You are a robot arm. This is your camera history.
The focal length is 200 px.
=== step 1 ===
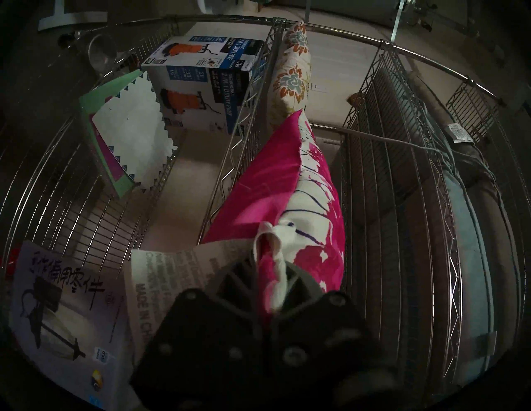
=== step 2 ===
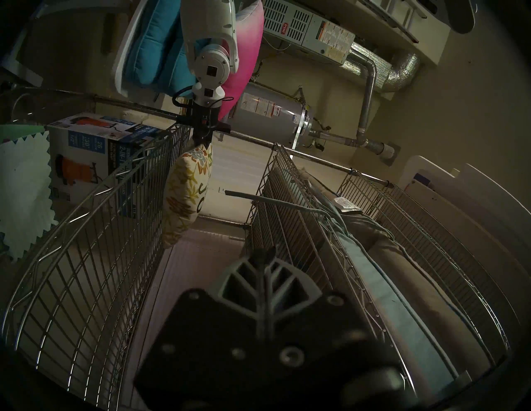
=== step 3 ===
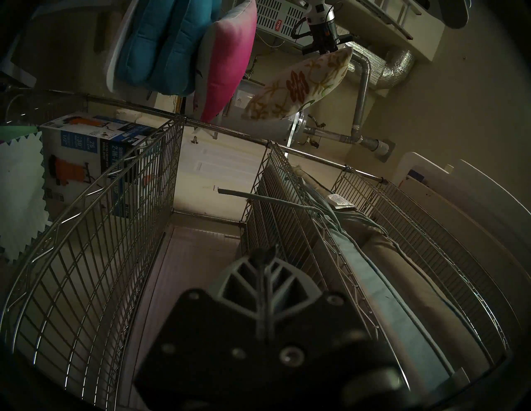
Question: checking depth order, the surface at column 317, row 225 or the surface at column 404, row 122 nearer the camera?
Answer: The surface at column 317, row 225

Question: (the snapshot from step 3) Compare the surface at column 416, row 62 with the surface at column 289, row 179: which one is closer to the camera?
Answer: The surface at column 289, row 179

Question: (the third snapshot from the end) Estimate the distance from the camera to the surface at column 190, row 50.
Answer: Roughly 53.6 cm

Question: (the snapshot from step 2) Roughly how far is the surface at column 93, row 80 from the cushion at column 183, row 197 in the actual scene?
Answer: Roughly 147.6 cm

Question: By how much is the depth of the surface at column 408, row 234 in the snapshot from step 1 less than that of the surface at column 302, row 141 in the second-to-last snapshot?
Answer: 209.3 cm

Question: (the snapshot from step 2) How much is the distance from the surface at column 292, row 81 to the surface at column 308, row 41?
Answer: Roughly 77.6 cm

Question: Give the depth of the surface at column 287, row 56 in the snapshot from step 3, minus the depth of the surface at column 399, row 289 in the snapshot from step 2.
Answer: 203.8 cm

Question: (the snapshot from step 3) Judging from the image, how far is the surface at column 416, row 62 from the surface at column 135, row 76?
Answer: Roughly 316.8 cm

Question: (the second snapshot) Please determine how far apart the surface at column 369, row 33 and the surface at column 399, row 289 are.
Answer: Roughly 290.2 cm

